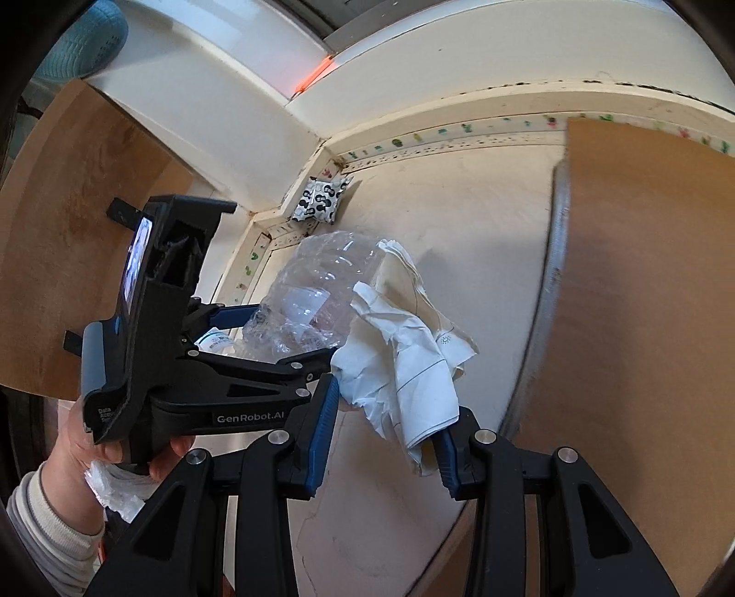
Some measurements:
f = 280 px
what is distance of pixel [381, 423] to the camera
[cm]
Its depth is about 10.1 cm.
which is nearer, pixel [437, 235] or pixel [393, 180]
pixel [437, 235]
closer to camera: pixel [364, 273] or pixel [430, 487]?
Pixel [430, 487], I think.
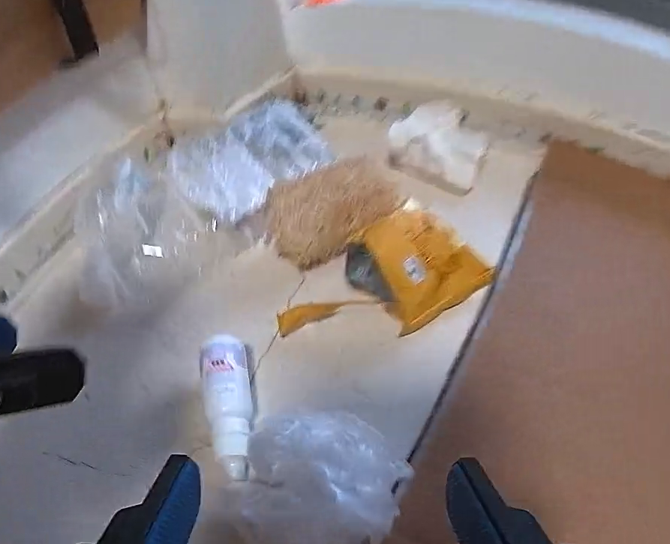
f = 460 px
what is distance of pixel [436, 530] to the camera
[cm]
Its depth is about 17.2 cm.
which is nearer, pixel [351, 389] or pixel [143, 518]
pixel [143, 518]
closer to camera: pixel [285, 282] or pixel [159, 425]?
Pixel [159, 425], I think.
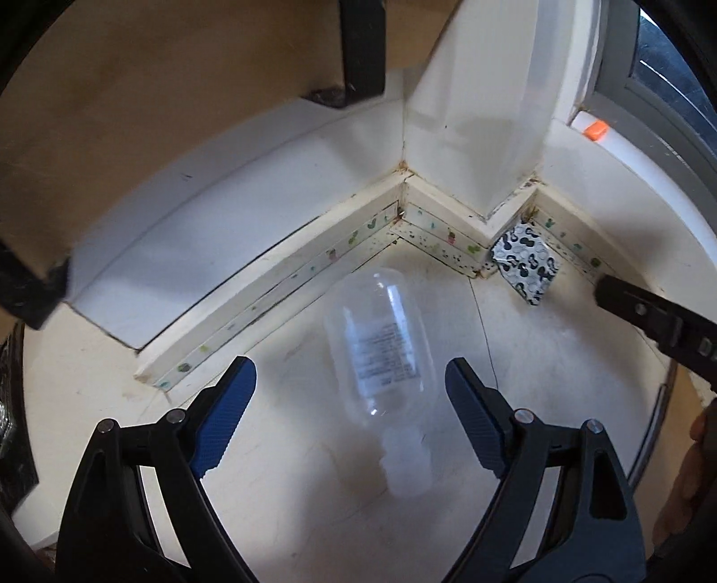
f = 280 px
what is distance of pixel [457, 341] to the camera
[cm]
Its depth is about 18.3 cm.
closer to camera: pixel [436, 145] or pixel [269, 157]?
Pixel [269, 157], I think.
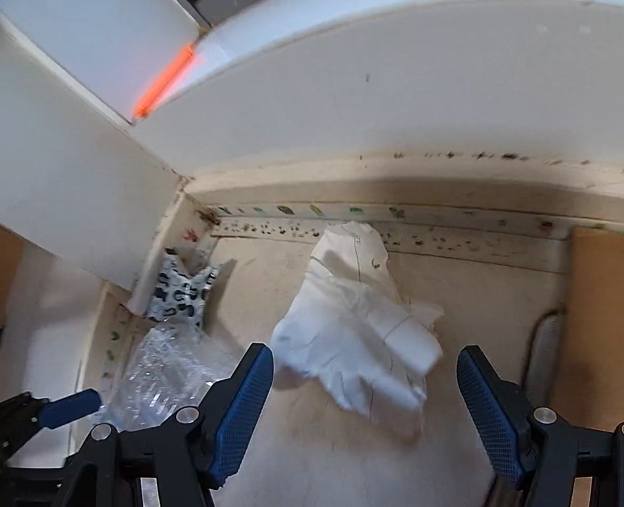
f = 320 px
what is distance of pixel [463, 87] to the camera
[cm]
Its depth is about 8.8 cm.
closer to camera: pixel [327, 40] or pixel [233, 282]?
Pixel [327, 40], I think.
